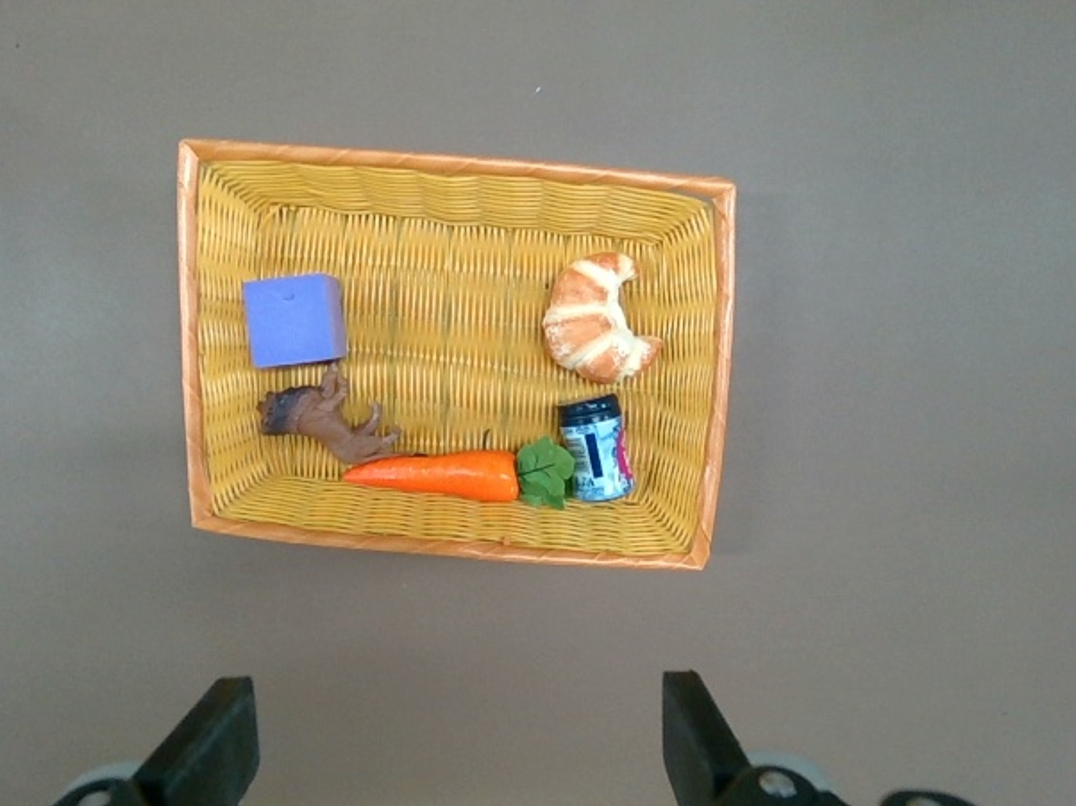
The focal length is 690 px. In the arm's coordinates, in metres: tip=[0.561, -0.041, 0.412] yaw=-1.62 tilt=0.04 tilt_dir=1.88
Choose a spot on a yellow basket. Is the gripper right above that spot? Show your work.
Yellow basket: pixel (445, 249)
Going straight down, the gripper lands at: (509, 440)
Gap right in the picture ≈ -0.050 m
Gap up in the picture ≈ 0.154 m
Picture right, in the arm's axes = (cos(yaw), sin(yaw)) = (cos(-1.62), sin(-1.62)) = (-0.049, -0.999)
Picture up, in the arm's axes = (-sin(yaw), cos(yaw)) = (0.999, -0.049)
Move = gap right · picture right + gap up · picture up = -0.050 · (-0.049, -0.999) + 0.154 · (0.999, -0.049) = (0.156, 0.042) m
Target = tip + move = (0.561, -0.041) + (0.156, 0.042) = (0.717, 0.001) m
Distance to move = √(0.156² + 0.042²) = 0.162 m
Lined up (within 0.02 m)? 0.162 ≥ 0.02, so no
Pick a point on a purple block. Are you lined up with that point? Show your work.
Purple block: pixel (295, 322)
Going straight down, the gripper lands at: (509, 440)
Gap right in the picture ≈ -0.151 m
Gap up in the picture ≈ 0.096 m
Picture right, in the arm's axes = (cos(yaw), sin(yaw)) = (cos(-1.62), sin(-1.62)) = (-0.049, -0.999)
Picture up, in the arm's axes = (-sin(yaw), cos(yaw)) = (0.999, -0.049)
Move = gap right · picture right + gap up · picture up = -0.151 · (-0.049, -0.999) + 0.096 · (0.999, -0.049) = (0.103, 0.146) m
Target = tip + move = (0.561, -0.041) + (0.103, 0.146) = (0.664, 0.105) m
Distance to move = √(0.103² + 0.146²) = 0.179 m
Lined up (within 0.02 m)? 0.179 ≥ 0.02, so no
